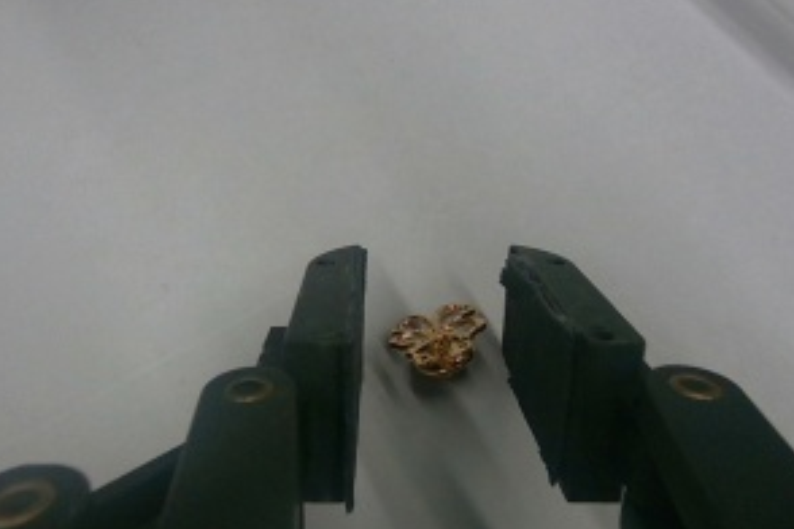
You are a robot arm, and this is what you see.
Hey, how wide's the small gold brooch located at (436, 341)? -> 1.6 centimetres
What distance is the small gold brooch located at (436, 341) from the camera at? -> 11.2 centimetres
